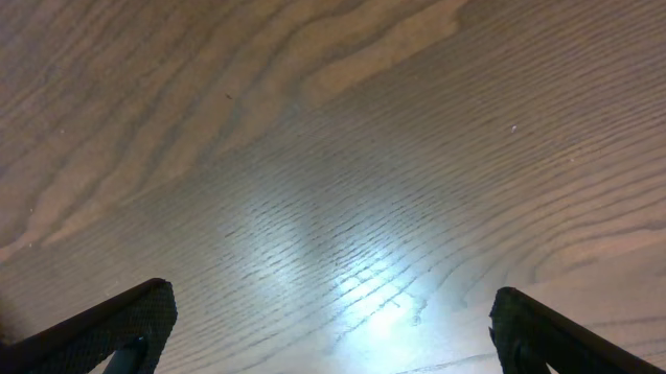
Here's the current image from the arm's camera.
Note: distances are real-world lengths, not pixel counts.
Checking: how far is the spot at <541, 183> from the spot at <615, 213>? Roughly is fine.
That's roughly 5 centimeters.
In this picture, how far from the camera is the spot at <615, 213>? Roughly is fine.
Approximately 22 centimeters.
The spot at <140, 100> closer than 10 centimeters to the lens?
No.
